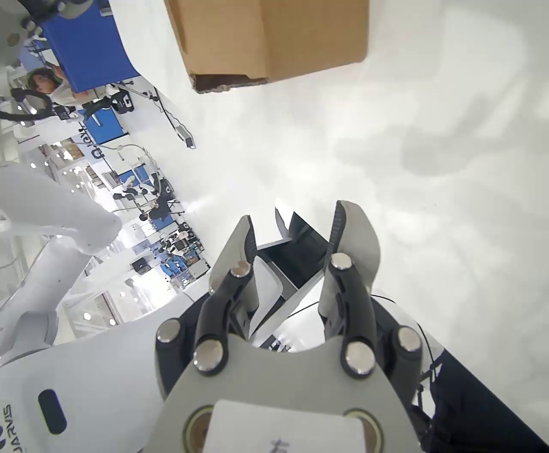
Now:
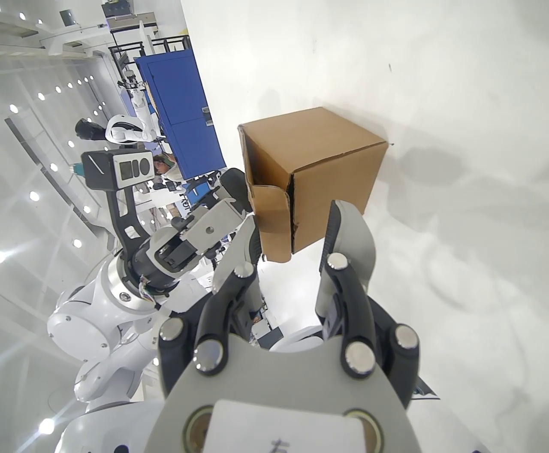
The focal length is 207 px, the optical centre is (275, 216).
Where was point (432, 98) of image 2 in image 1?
out of view
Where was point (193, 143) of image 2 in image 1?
[84, 41]
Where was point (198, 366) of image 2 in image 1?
on the gripper
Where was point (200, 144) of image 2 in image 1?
[94, 43]
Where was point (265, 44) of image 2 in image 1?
out of view
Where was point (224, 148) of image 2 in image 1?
[125, 32]
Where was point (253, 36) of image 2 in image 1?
out of view
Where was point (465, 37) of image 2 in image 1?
out of view
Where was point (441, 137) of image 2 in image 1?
out of view
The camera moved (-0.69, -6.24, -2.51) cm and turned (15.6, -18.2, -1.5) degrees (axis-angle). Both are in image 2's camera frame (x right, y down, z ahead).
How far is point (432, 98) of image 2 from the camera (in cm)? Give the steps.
In image 1: out of view, so can't triangulate
Depth ≈ 11.1 cm
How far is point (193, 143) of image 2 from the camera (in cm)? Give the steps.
In image 1: (84, 41)
Lens distortion: too large to triangulate
Depth ≈ 111.4 cm
